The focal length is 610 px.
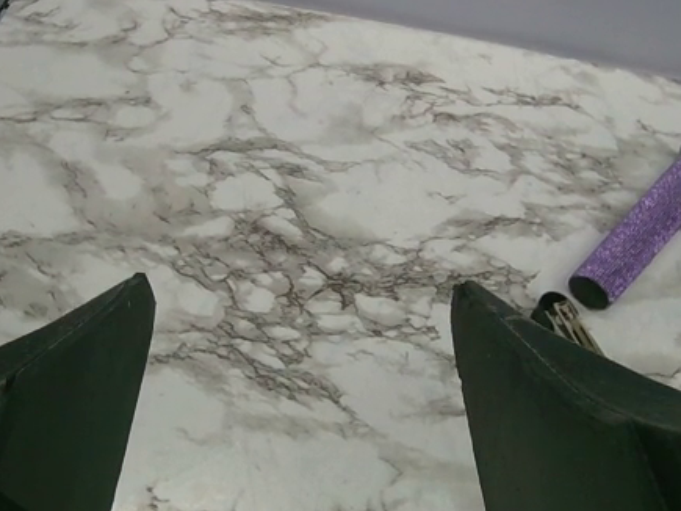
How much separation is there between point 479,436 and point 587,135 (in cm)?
54.6

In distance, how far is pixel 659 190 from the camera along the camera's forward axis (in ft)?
1.737

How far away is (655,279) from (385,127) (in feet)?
0.875

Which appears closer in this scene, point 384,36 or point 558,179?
point 558,179

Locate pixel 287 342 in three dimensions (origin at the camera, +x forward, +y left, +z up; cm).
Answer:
(44.3, 3.8, -6.2)

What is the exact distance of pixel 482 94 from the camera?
0.610m

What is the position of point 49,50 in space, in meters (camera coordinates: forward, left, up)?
(0.554, 0.273, 0.191)

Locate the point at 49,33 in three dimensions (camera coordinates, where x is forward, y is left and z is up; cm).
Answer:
(56.6, 27.9, 21.2)

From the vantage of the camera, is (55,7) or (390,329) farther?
(55,7)

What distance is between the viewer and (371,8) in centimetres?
64.2

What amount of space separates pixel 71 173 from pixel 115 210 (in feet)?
0.176

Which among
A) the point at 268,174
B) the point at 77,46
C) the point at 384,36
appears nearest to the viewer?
the point at 268,174

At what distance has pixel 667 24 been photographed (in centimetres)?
62.9

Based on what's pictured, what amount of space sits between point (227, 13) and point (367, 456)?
0.456 meters

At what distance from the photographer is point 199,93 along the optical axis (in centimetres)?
55.5

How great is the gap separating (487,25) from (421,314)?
353 mm

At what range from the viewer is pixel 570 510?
0.080 m

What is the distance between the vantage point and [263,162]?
1.720 feet

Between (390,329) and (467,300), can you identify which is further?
(390,329)

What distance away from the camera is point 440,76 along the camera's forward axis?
0.615m

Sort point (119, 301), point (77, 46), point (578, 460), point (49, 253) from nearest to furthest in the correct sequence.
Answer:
1. point (578, 460)
2. point (119, 301)
3. point (49, 253)
4. point (77, 46)

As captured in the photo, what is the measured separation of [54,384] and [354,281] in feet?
1.266

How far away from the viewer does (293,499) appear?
390mm
